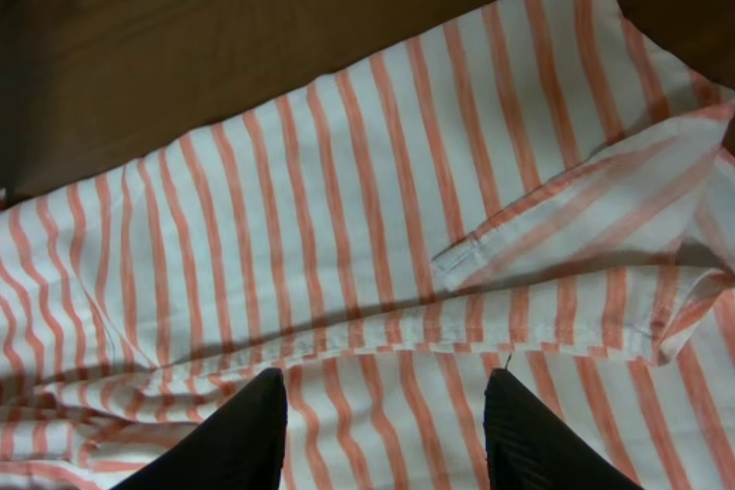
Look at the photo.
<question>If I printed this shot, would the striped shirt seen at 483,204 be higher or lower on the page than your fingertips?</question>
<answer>higher</answer>
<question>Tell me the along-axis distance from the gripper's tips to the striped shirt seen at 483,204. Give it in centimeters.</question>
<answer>15.7 centimeters</answer>
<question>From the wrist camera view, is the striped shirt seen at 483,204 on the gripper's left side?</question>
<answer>no</answer>
